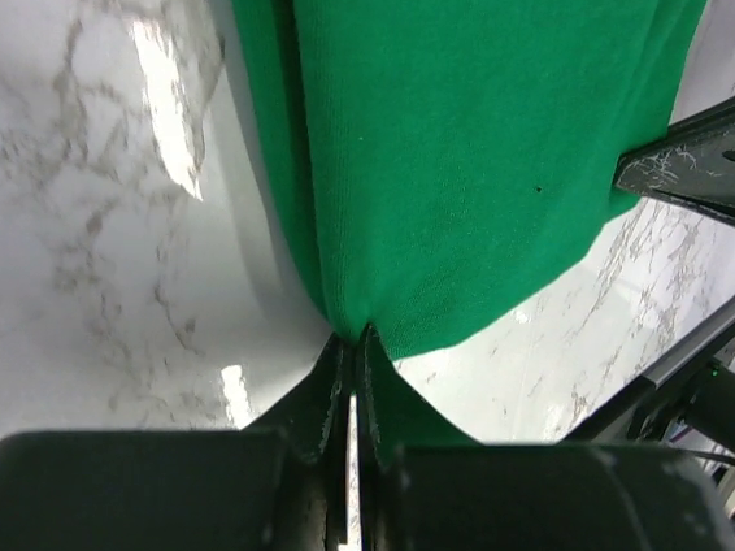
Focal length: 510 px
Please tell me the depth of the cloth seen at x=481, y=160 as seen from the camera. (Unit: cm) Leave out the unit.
15.3

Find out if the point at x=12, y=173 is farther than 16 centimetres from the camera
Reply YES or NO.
NO

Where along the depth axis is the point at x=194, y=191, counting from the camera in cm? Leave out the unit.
10.4

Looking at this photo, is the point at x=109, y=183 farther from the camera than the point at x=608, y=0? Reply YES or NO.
NO

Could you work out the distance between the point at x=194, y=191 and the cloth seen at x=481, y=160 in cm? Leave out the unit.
8.7

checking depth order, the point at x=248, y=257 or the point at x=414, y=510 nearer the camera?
point at x=414, y=510

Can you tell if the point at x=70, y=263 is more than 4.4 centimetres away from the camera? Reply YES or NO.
YES

